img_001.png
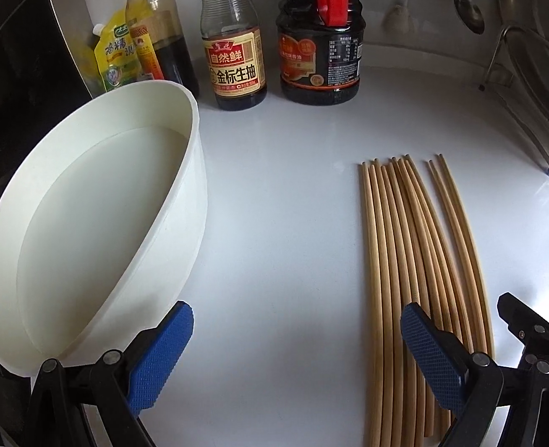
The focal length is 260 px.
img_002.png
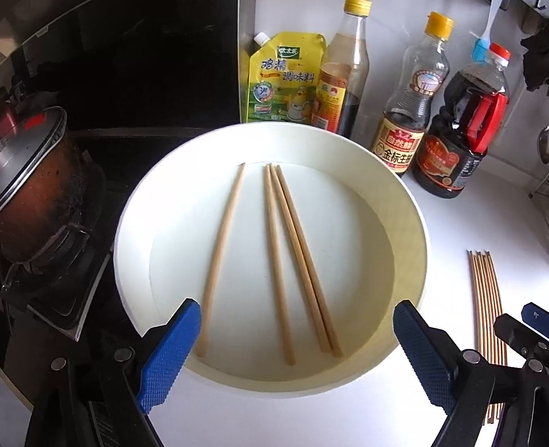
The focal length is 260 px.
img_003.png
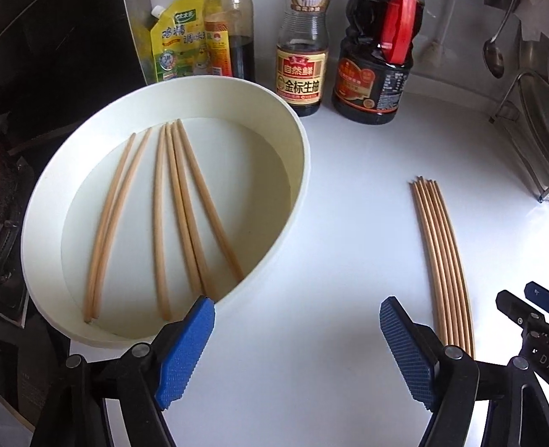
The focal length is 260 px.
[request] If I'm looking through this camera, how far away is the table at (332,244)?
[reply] 238 millimeters.
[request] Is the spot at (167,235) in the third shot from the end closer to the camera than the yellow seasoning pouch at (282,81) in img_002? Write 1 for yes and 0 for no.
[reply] 1
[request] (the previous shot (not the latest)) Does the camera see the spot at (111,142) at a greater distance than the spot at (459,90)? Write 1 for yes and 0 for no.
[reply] 1
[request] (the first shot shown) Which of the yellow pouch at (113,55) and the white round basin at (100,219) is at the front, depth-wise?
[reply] The white round basin.
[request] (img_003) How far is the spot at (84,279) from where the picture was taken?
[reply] 195 millimeters.
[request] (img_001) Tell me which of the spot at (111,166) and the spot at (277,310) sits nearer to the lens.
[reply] The spot at (277,310).
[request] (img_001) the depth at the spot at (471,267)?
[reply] 159 millimeters.
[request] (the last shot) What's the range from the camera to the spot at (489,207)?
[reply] 258 millimeters.
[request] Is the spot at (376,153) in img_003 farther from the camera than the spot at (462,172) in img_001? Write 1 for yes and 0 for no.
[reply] 1
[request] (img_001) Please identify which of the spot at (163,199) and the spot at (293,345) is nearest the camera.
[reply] The spot at (293,345).
